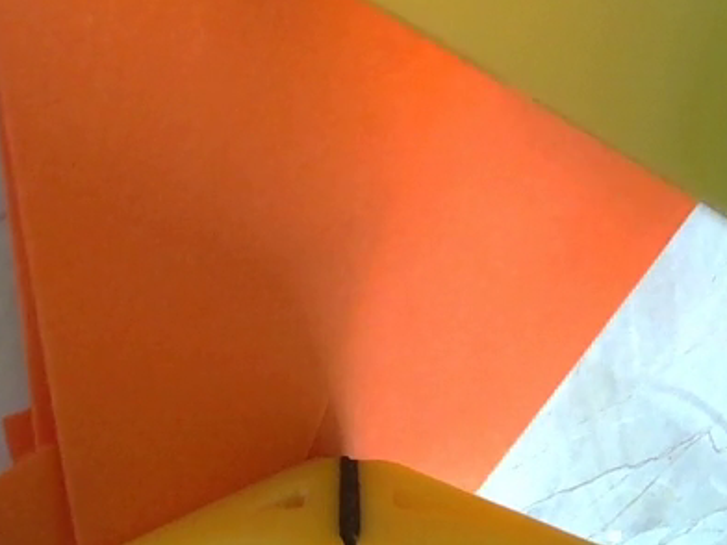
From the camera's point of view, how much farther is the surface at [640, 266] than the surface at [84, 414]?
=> 5.5 cm.
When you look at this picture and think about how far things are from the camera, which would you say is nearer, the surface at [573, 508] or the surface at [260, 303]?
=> The surface at [260, 303].
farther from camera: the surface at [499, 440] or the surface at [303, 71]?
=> The surface at [499, 440].
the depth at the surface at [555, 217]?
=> 10.4 cm.
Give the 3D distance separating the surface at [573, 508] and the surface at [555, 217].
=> 7.1 cm.
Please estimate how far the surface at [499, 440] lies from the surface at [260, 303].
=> 5.8 cm.
